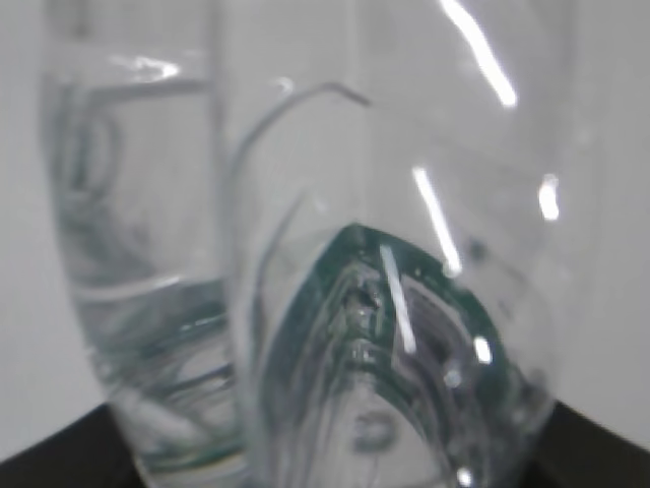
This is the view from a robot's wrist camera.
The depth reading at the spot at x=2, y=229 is 31 cm.
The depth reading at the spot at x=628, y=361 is 31 cm.
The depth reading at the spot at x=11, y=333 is 32 cm.
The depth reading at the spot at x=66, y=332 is 37 cm.
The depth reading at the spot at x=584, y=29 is 32 cm.
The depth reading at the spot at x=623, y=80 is 31 cm.
